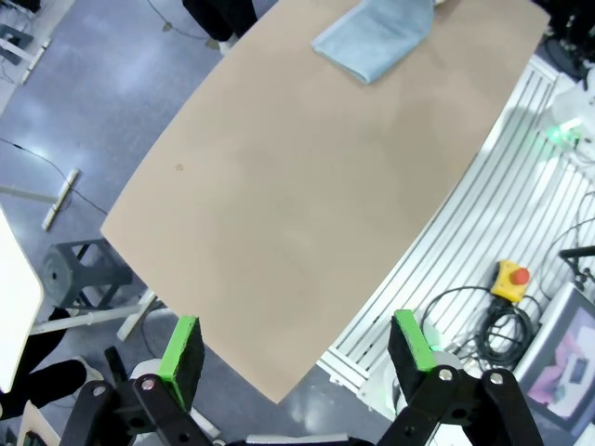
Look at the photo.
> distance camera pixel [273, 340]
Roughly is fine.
2 ft
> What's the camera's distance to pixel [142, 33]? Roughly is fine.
6 ft
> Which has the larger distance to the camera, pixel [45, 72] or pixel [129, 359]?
pixel [45, 72]
